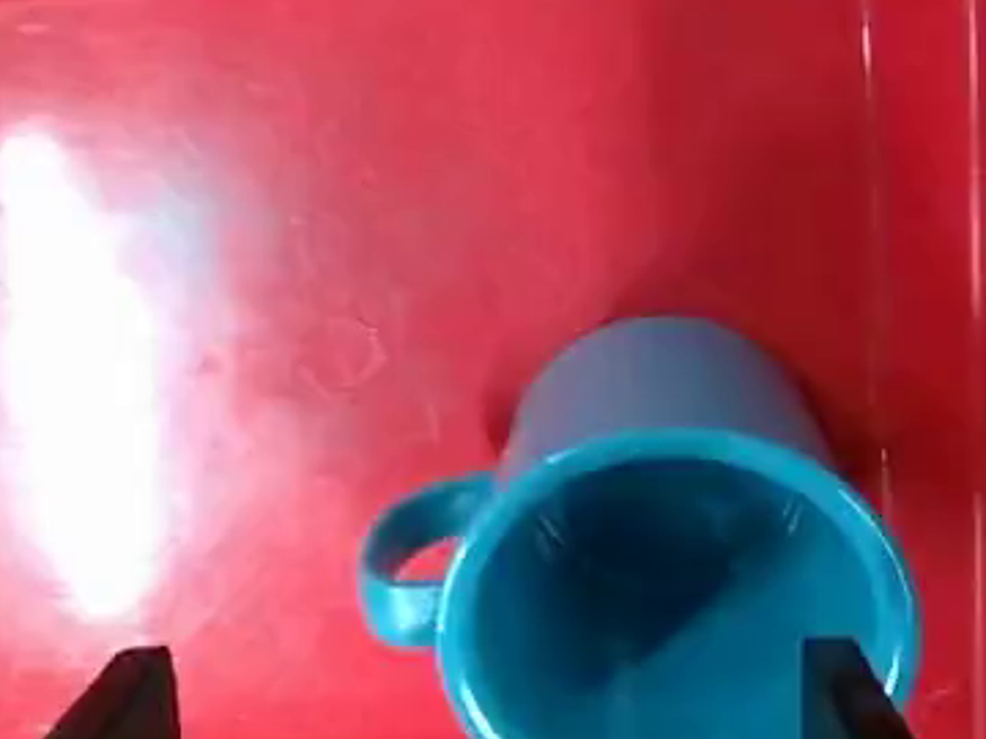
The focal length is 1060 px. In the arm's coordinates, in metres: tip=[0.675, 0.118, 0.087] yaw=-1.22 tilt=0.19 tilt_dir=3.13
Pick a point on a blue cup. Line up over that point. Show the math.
Blue cup: at (661, 617)
Going straight down, the gripper lands at: (517, 554)
Offset right in the image ≈ 0.026 m
Offset up in the image ≈ -0.036 m
Image right, in the arm's axes = (cos(yaw), sin(yaw)) = (cos(-1.22), sin(-1.22)) = (0.344, -0.939)
Image up, in the arm's axes = (-sin(yaw), cos(yaw)) = (0.939, 0.344)
Move = offset right · image right + offset up · image up = 0.026 · (0.344, -0.939) + (-0.036) · (0.939, 0.344) = (-0.025, -0.037) m
Target = tip + move = (0.675, 0.118) + (-0.025, -0.037) = (0.650, 0.081) m
Distance to move = √((-0.025)² + (-0.037)²) = 0.045 m
Lined up to begin with (within 0.02 m)? 0.045 ≥ 0.02, so no
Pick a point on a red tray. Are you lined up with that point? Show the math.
Red tray: at (225, 113)
Going straight down, the gripper lands at: (517, 554)
Offset right in the image ≈ -0.064 m
Offset up in the image ≈ 0.068 m
Image right, in the arm's axes = (cos(yaw), sin(yaw)) = (cos(-1.22), sin(-1.22)) = (0.344, -0.939)
Image up, in the arm's axes = (-sin(yaw), cos(yaw)) = (0.939, 0.344)
Move = offset right · image right + offset up · image up = -0.064 · (0.344, -0.939) + 0.068 · (0.939, 0.344) = (0.042, 0.083) m
Target = tip + move = (0.675, 0.118) + (0.042, 0.083) = (0.717, 0.201) m
Distance to move = √(0.042² + 0.083²) = 0.093 m
Lined up (within 0.02 m)? 0.093 ≥ 0.02, so no
